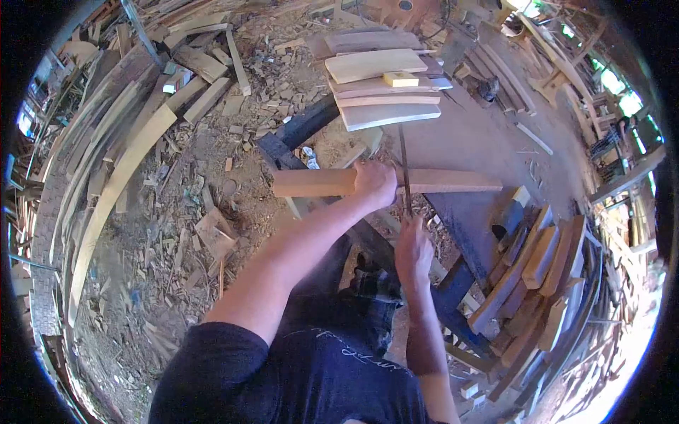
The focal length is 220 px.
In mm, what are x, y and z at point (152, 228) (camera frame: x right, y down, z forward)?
(-1213, 103, 1023)

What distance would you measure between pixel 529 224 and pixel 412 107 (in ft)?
1.442

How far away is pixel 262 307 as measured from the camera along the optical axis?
0.705 ft

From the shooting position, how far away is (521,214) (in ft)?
1.390

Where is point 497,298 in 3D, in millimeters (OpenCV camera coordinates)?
(362, 195, 373)

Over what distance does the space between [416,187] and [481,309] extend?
313mm

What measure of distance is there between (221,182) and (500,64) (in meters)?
2.845

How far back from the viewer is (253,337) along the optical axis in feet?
0.586

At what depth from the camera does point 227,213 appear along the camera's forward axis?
110.2cm

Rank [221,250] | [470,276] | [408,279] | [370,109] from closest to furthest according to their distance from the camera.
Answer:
[408,279] → [470,276] → [370,109] → [221,250]

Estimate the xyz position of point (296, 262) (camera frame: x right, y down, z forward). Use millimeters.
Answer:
(-59, 67, 286)

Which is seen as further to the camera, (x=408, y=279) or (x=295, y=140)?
(x=295, y=140)

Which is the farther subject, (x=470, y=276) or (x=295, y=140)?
(x=295, y=140)

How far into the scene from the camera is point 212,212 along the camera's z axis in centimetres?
110.0

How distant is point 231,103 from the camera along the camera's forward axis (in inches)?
51.46

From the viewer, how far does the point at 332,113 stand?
0.532 metres

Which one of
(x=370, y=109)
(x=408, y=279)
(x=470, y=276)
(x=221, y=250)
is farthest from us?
(x=221, y=250)

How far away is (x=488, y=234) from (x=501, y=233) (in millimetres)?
39

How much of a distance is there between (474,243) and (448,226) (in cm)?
7.6

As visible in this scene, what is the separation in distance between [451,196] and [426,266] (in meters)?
0.194

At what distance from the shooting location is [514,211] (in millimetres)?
429

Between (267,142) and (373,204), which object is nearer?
(373,204)

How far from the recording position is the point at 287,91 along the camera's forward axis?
1.377 m
